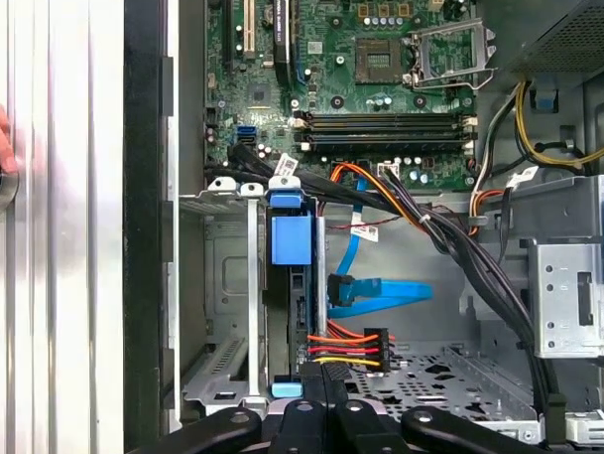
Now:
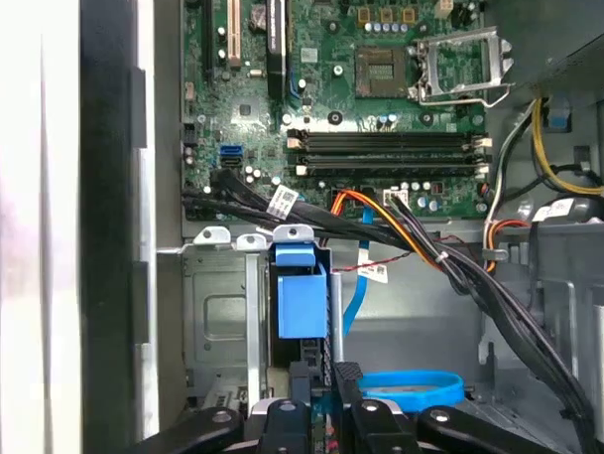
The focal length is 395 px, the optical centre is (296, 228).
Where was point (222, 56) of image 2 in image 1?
[239, 49]
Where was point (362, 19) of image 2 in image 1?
[362, 14]
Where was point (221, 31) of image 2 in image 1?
[239, 28]
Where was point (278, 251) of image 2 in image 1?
[272, 196]
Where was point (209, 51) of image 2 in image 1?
[228, 45]
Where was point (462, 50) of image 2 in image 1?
[453, 39]
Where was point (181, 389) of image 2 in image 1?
[201, 335]
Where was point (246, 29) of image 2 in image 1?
[260, 26]
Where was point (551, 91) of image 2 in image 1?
[533, 75]
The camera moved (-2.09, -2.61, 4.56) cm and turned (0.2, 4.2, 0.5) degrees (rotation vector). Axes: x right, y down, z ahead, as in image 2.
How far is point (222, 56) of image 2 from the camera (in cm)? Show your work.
Same point in image 1: (239, 49)
Lens distortion: small
Without the rotation = (239, 49) rotated by (-0.2, -4.2, -0.5) degrees = (208, 49)
Shift in x = 208 - 222 = -14 px
Pixels from centre = 208 - 296 = -88 px
Depth = (focal length × move right - pixels from centre × move ahead) / shift = (395 × (-2.09) - (-88) × 4.56) / (-14) = (-825.55 - (-401.28)) / (-14) = -424.27 / (-14) = 30.3 cm
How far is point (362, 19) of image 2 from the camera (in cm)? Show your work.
Same point in image 1: (362, 14)
Lens distortion: small
Without the rotation = (362, 14) rotated by (-0.2, -4.2, -0.5) degrees = (331, 17)
Shift in x = 331 - 362 = -31 px
Pixels from centre = 331 - 296 = 35 px
Depth = (focal length × move right - pixels from centre × move ahead) / shift = (395 × (-2.09) - 35 × 4.56) / (-31) = (-825.55 - 159.6) / (-31) = -985.15 / (-31) = 31.8 cm
